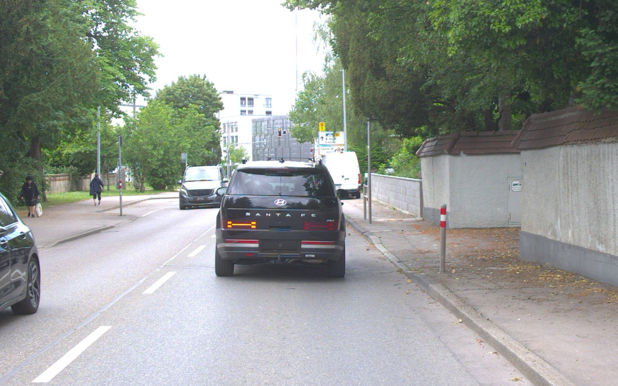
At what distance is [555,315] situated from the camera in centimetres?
1116

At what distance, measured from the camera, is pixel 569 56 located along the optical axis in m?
13.0

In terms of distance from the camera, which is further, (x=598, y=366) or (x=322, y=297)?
(x=322, y=297)

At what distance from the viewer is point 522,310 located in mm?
11615

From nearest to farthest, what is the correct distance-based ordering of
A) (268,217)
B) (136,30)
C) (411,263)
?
(268,217) → (411,263) → (136,30)

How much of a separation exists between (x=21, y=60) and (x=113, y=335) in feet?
57.8

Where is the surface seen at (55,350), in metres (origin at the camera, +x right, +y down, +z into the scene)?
(-2.20, 1.35, 9.72)

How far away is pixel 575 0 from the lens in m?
12.4

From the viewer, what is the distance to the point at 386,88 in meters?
25.7

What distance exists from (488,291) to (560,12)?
135 inches

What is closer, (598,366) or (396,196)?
(598,366)

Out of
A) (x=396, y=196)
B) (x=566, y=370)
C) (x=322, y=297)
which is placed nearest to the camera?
(x=566, y=370)

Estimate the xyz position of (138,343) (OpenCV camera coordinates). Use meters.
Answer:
(-1.53, 1.35, 10.10)

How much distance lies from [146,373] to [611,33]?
6.36 metres

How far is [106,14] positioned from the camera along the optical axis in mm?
58102

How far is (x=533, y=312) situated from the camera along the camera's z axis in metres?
11.4

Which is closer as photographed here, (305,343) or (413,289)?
(305,343)

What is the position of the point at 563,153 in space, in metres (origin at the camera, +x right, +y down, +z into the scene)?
(3.60, -0.55, 15.88)

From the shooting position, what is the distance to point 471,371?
8890 mm

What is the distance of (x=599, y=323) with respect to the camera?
34.9 ft

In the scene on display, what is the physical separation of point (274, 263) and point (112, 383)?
25.2 ft

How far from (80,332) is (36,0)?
17593 mm

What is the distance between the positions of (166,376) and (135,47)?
51.9m
